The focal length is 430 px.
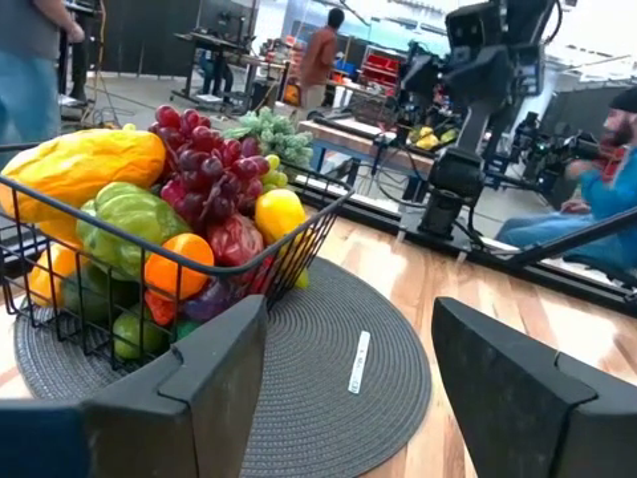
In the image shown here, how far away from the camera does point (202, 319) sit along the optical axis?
0.28 m

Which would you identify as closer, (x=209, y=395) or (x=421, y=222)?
(x=209, y=395)

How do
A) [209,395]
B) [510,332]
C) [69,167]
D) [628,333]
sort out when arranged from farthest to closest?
[628,333] → [69,167] → [510,332] → [209,395]

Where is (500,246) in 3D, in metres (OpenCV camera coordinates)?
(0.326, 0.013, 0.766)

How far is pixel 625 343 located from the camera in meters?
0.59

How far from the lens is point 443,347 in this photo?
0.320 ft

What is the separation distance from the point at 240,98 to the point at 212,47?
588 millimetres

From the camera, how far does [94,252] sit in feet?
0.88

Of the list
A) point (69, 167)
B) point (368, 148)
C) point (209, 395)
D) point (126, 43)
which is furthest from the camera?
point (126, 43)

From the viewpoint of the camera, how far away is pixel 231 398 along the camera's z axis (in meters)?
0.07

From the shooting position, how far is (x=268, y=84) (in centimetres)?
432.9

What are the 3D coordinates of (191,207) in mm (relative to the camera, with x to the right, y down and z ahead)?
(-98, -24, 331)

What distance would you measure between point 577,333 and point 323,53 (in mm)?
3776

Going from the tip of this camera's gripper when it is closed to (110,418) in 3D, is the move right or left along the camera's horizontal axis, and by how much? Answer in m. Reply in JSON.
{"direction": "left", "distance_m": 0.029}

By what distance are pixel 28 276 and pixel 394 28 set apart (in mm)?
4475

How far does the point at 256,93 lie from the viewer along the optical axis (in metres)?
4.42

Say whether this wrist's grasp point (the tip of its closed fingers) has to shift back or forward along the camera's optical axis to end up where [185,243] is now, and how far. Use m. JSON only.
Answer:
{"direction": "forward", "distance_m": 0.159}

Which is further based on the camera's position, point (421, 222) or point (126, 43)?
point (126, 43)

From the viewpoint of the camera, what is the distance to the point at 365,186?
2.60 meters

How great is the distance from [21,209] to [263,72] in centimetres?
449.5

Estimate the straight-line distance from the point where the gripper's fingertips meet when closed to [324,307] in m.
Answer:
0.36

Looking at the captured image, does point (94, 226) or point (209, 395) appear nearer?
point (209, 395)

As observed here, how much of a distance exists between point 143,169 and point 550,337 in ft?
1.70

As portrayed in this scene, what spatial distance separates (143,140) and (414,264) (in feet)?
1.45

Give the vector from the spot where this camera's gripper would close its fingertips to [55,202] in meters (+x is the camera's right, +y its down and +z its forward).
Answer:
(-0.166, -0.042, 0.144)

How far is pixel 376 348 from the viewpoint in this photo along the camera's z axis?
0.42 meters

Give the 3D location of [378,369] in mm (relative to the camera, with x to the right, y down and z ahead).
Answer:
(55, 120, 392)
